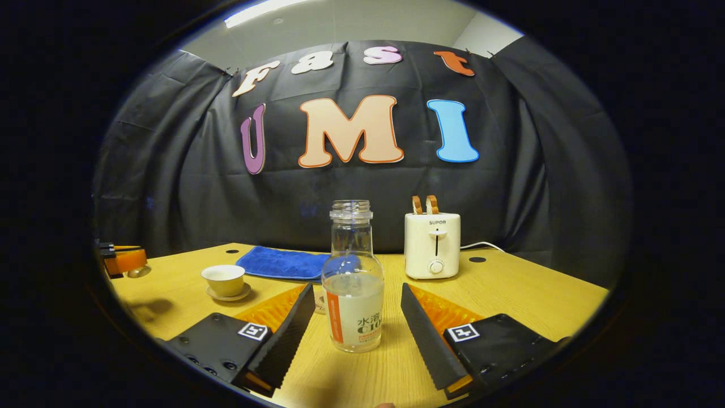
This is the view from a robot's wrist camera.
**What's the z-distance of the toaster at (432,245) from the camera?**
Looks like 322 millimeters.

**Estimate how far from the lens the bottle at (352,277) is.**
It's roughly 126 millimeters from the lens.

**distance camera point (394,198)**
533 millimeters from the camera.

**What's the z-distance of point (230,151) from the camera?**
590 millimeters, roughly.

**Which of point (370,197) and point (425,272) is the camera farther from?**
Point (370,197), it's more distant.

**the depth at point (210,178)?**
Somewhere near 566 millimeters.

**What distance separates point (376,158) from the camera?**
It's 522 millimeters away.

